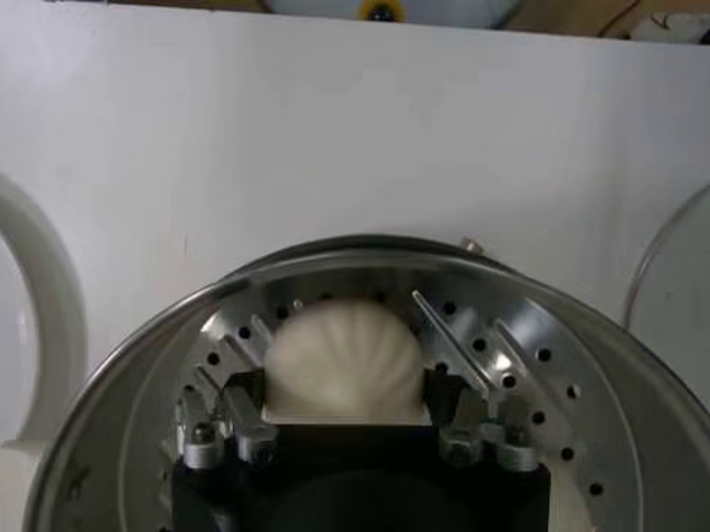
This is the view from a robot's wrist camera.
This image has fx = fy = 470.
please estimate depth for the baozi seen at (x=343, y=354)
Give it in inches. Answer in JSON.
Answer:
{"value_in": 8.6}
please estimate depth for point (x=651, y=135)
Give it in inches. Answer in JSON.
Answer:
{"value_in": 15.1}
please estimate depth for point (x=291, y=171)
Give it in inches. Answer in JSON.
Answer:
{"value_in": 15.1}
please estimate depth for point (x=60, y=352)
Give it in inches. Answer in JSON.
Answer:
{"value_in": 15.7}
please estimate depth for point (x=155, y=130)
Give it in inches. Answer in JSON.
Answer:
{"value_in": 14.9}
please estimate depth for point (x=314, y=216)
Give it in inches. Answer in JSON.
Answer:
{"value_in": 15.2}
